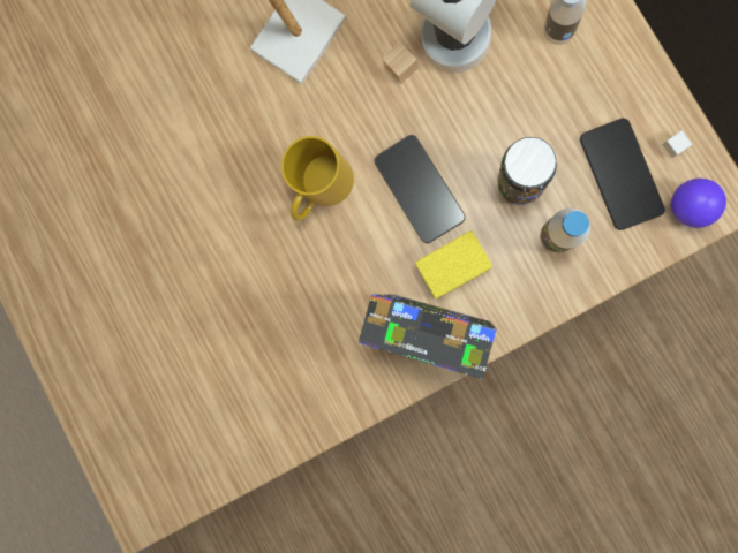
**Compute the depth of the phone located at [622, 174] in camera coordinates.
[a] 1515 mm [b] 863 mm [c] 2659 mm**
[b] 863 mm

**The sponge located at [453, 264] — depth?
[a] 871 mm [b] 1911 mm**
[a] 871 mm

**Estimate the distance from the camera to the block located at [677, 144].
[a] 272 mm [b] 575 mm [c] 396 mm [d] 837 mm**
[d] 837 mm

**Depth estimate for the point at [688, 542], please.
[a] 7845 mm [b] 3619 mm [c] 1669 mm [d] 770 mm**
[c] 1669 mm

